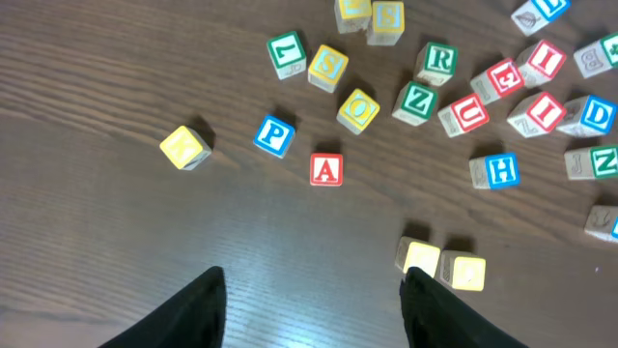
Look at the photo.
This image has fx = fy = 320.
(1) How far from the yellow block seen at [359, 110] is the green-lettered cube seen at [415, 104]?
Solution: 54 millimeters.
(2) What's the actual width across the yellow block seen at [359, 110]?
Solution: 30 millimeters.
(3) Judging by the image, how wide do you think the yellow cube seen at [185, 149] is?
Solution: 34 millimeters.
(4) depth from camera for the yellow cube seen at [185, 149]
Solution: 290 millimeters.
